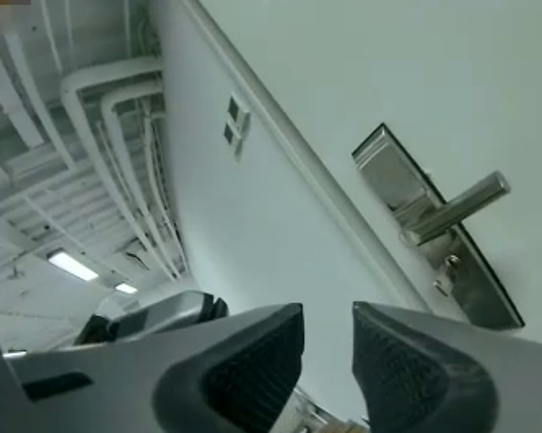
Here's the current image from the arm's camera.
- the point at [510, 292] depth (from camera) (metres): 0.216
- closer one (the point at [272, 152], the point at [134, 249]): point at [272, 152]
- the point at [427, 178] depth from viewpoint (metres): 0.254
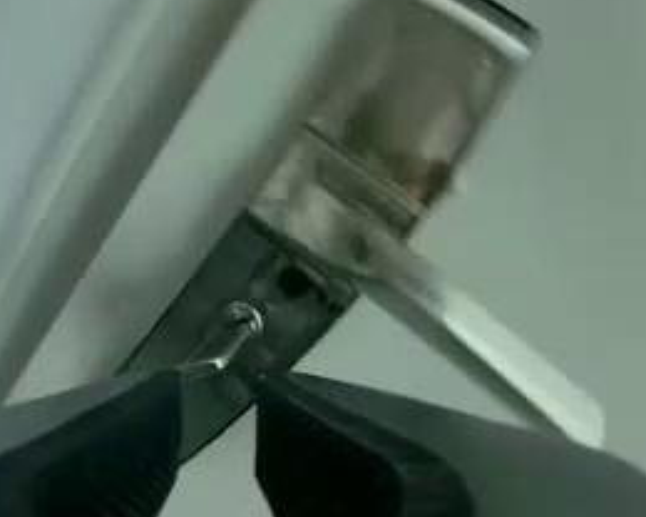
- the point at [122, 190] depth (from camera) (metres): 0.237
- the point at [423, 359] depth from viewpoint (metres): 0.192
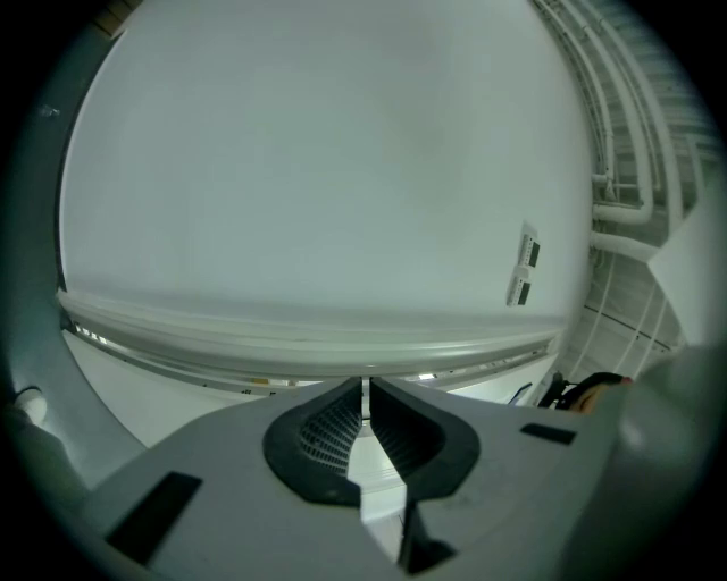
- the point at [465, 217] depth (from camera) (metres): 0.281
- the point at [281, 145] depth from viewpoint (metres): 0.180
